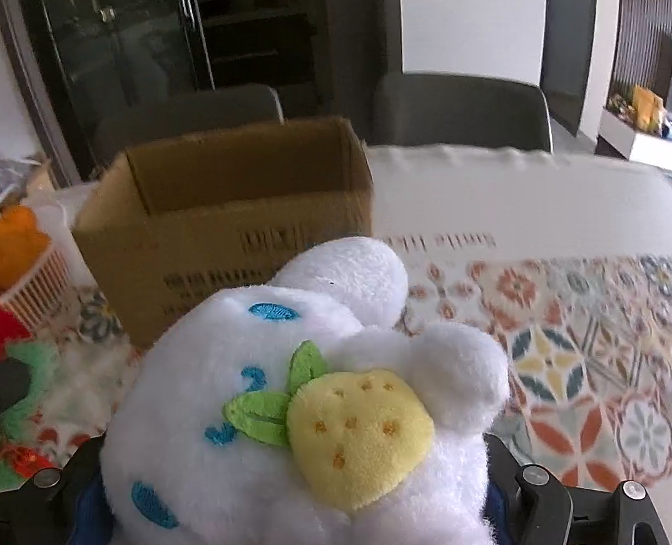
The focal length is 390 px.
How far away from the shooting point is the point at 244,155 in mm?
369

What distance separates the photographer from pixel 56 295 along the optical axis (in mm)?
385

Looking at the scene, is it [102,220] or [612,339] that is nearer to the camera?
[102,220]

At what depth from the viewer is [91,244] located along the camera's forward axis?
0.25 metres

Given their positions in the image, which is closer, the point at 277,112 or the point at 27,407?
the point at 27,407

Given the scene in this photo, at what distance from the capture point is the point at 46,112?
4.102ft

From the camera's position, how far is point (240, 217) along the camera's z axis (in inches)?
9.85

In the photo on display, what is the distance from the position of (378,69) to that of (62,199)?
132.6 centimetres

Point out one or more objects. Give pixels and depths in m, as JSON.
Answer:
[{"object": "table", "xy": [565, 212], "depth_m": 0.502}, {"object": "white plush toy", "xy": [315, 425], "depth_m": 0.063}]

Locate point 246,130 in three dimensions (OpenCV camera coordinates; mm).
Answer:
(-85, -140, 353)

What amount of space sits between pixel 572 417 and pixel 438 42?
4.478 ft

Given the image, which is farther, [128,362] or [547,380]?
[128,362]

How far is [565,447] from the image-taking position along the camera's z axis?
262 mm

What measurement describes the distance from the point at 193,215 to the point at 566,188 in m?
0.58

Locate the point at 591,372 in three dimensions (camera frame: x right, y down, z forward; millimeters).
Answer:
(257, 93, 312)

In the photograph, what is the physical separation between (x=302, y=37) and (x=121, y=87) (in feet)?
6.41

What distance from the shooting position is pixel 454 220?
488 millimetres

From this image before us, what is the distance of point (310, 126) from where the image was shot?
357 millimetres
